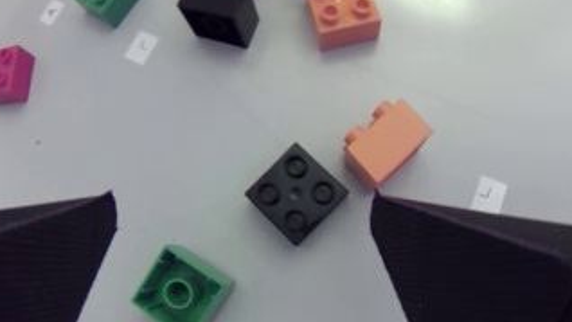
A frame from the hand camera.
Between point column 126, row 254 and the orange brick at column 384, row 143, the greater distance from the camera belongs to point column 126, row 254.
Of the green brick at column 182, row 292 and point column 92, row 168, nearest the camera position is the green brick at column 182, row 292.
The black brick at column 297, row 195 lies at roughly 0.169 meters from the camera.
